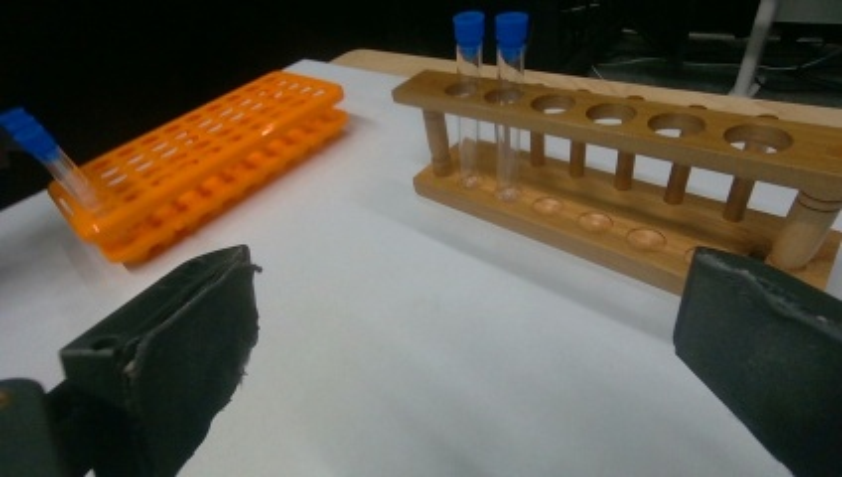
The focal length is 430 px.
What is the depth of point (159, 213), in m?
0.343
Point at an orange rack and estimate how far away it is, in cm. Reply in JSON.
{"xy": [173, 177], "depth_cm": 33.1}
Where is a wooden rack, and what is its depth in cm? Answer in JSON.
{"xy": [632, 223], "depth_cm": 24.8}
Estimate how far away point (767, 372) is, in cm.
6.7
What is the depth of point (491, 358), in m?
0.218
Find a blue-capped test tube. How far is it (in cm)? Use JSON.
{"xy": [469, 20], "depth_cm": 23.1}
